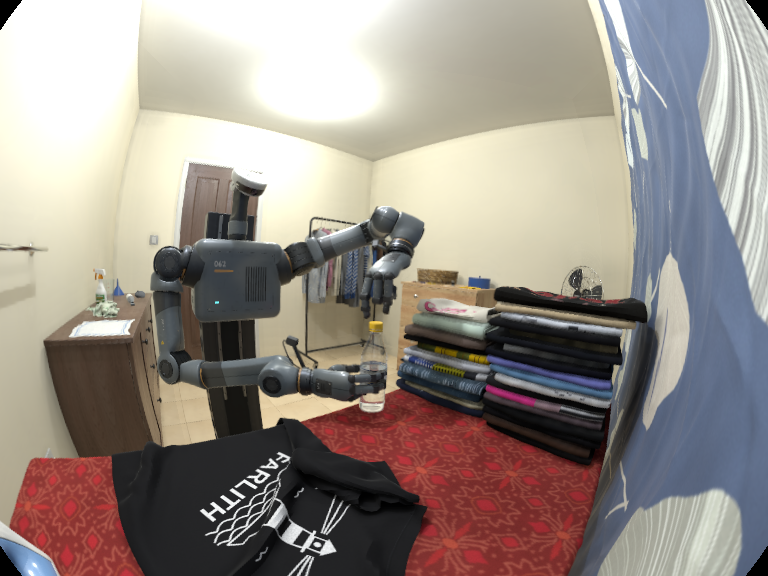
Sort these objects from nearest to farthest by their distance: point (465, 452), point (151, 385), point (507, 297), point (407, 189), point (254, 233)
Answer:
1. point (465, 452)
2. point (507, 297)
3. point (151, 385)
4. point (254, 233)
5. point (407, 189)

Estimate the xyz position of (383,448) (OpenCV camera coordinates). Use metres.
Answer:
(-0.001, 0.309, 0.476)

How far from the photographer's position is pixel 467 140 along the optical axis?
249.4cm

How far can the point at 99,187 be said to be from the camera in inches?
40.36

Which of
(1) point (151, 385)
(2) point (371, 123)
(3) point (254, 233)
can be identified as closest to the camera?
(1) point (151, 385)

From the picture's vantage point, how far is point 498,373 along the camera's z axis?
55.1cm

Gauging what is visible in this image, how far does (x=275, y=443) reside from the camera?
1.459ft

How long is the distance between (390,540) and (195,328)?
269.9 centimetres

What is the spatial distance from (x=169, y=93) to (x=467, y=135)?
286.8cm

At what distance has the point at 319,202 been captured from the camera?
306.6cm

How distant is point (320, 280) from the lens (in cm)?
267.8

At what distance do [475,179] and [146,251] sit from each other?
3160 millimetres

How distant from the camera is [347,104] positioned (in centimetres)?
205.9

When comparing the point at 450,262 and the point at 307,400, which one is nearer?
the point at 307,400

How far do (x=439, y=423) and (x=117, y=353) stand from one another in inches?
44.26

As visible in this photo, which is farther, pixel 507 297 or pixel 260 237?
pixel 260 237

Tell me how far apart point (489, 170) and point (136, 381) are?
293.6 cm

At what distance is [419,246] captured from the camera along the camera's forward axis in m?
3.00

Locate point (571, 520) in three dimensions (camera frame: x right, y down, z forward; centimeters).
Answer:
(27.9, 34.6, 24.2)

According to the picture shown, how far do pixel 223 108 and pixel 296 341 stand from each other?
2562 millimetres

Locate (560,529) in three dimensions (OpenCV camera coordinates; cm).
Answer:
(25.2, 34.5, 23.2)

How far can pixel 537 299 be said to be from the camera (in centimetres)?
51.7

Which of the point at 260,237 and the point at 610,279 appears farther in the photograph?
the point at 260,237
